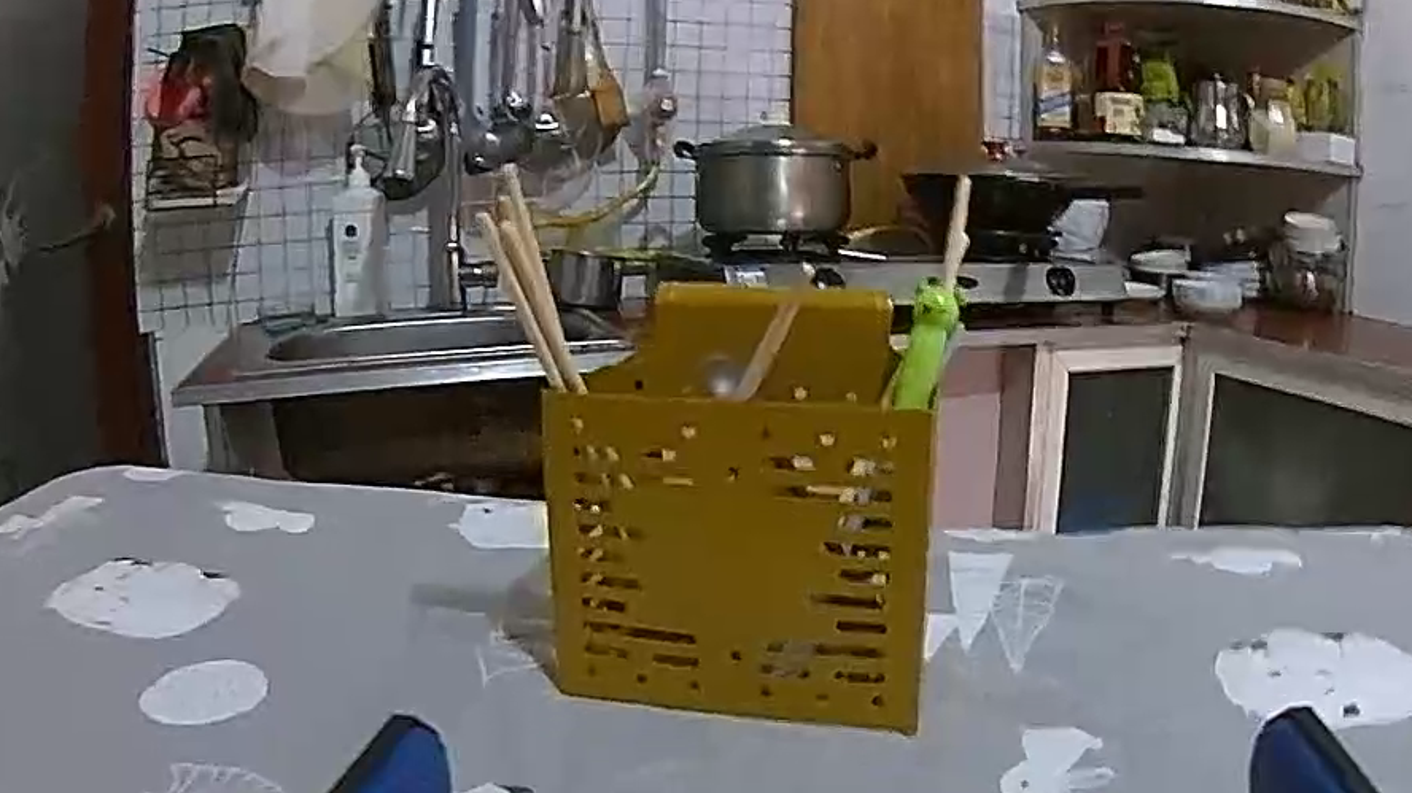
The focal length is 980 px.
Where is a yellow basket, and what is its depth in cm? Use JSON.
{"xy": [740, 560], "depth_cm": 37.3}
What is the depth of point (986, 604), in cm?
48.6
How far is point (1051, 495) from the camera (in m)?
1.569
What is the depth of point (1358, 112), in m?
1.819
